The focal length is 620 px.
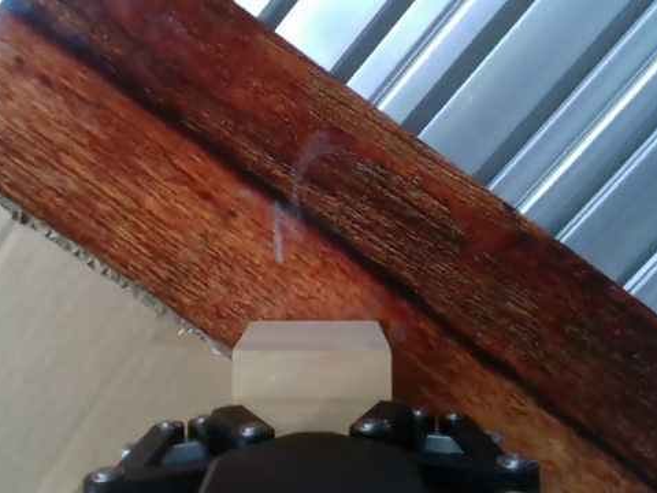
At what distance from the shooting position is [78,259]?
0.29 meters

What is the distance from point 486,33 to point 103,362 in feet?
0.76

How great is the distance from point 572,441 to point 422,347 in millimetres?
84

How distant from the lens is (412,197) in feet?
0.93

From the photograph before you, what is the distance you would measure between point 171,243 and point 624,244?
0.21 metres

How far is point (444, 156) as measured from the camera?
0.916 feet

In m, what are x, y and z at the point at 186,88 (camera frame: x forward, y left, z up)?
(0.280, 0.064, 0.072)

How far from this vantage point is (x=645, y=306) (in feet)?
0.93

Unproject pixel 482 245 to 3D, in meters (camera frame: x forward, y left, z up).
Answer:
(0.283, -0.070, 0.000)

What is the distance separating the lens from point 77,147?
0.938ft

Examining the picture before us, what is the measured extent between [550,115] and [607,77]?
0.093ft

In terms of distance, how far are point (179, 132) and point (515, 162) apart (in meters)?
0.15

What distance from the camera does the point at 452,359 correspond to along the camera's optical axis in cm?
29.2

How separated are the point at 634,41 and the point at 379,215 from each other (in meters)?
0.13

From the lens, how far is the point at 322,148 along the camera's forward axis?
11.05 inches

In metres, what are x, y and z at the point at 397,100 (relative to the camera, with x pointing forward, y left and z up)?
(0.277, -0.031, 0.065)

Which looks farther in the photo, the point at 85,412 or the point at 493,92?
the point at 85,412

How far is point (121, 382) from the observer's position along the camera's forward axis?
0.30 m

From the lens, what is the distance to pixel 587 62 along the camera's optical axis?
0.27 metres
